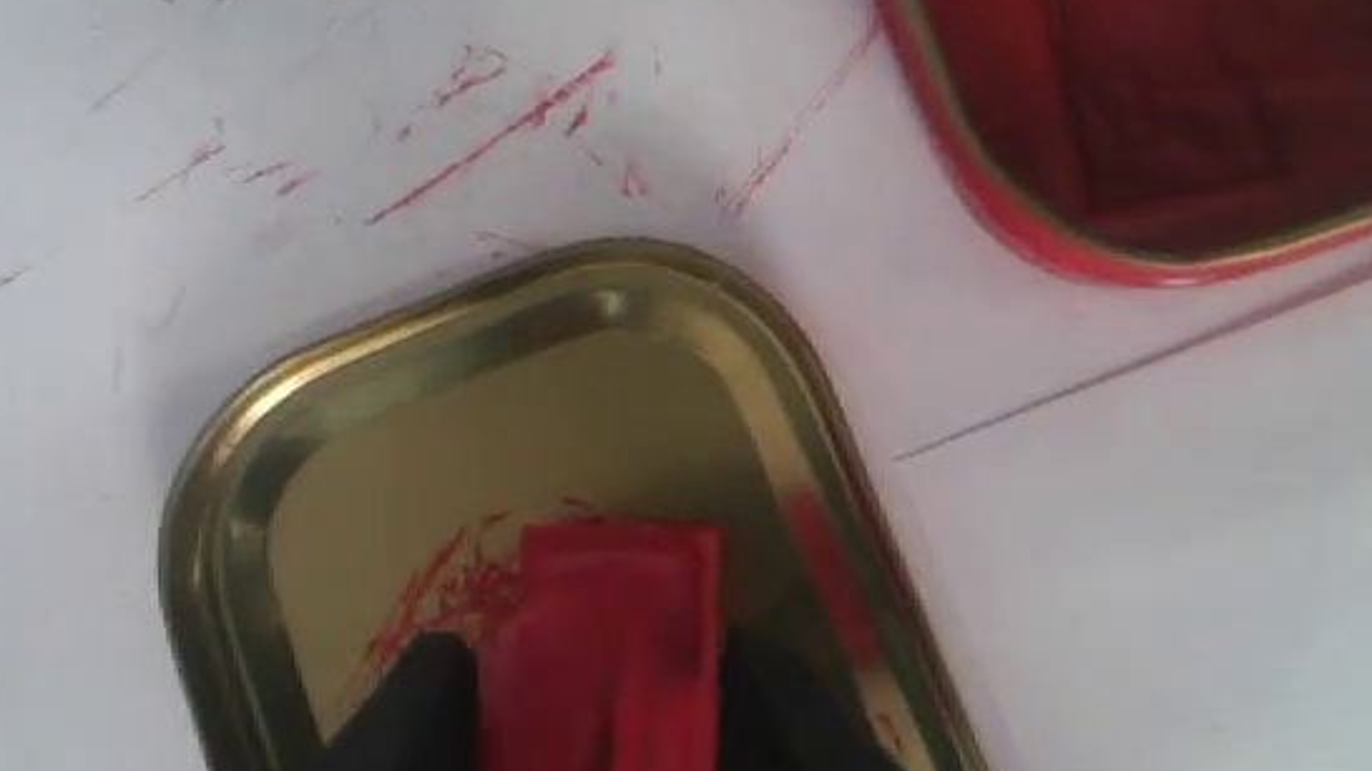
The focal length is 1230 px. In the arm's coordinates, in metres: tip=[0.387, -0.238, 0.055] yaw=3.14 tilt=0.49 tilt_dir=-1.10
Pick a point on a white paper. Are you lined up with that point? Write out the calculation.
White paper: pixel (1219, 601)
Spot straight below the gripper: (601, 719)
Error right in the picture ≈ 0.064 m
Error up in the picture ≈ 0.009 m
Picture right, in the arm's axes = (cos(yaw), sin(yaw)) = (cos(3.14), sin(3.14)) = (-1.000, 0.002)
Picture up, in the arm's axes = (-sin(yaw), cos(yaw)) = (-0.002, -1.000)
Move = error right · picture right + error up · picture up = 0.064 · (-1.000, 0.002) + 0.009 · (-0.002, -1.000) = (-0.064, -0.009) m
Goal = tip + move = (0.387, -0.238) + (-0.064, -0.009) = (0.323, -0.247) m
Length of the move = √((-0.064)² + (-0.009)²) = 0.065 m
Lined up (within 0.02 m)? 0.065 ≥ 0.02, so no
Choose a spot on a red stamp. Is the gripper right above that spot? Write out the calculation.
Red stamp: pixel (604, 724)
Spot straight below the gripper: (601, 719)
Error right in the picture ≈ 0.003 m
Error up in the picture ≈ 0.002 m
Picture right, in the arm's axes = (cos(yaw), sin(yaw)) = (cos(3.14), sin(3.14)) = (-1.000, 0.002)
Picture up, in the arm's axes = (-sin(yaw), cos(yaw)) = (-0.002, -1.000)
Move = error right · picture right + error up · picture up = 0.003 · (-1.000, 0.002) + 0.002 · (-0.002, -1.000) = (-0.003, -0.002) m
Goal = tip + move = (0.387, -0.238) + (-0.003, -0.002) = (0.384, -0.240) m
Length of the move = √((-0.003)² + (-0.002)²) = 0.004 m
Lined up (within 0.02 m)? 0.004 < 0.02, so yes
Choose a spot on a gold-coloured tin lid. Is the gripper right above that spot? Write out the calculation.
Gold-coloured tin lid: pixel (197, 576)
Spot straight below the gripper: (601, 719)
Error right in the picture ≈ -0.060 m
Error up in the picture ≈ 0.011 m
Picture right, in the arm's axes = (cos(yaw), sin(yaw)) = (cos(3.14), sin(3.14)) = (-1.000, 0.002)
Picture up, in the arm's axes = (-sin(yaw), cos(yaw)) = (-0.002, -1.000)
Move = error right · picture right + error up · picture up = -0.060 · (-1.000, 0.002) + 0.011 · (-0.002, -1.000) = (0.060, -0.011) m
Goal = tip + move = (0.387, -0.238) + (0.060, -0.011) = (0.447, -0.249) m
Length of the move = √(0.060² + (-0.011)²) = 0.061 m
Lined up (within 0.02 m)? 0.061 ≥ 0.02, so no
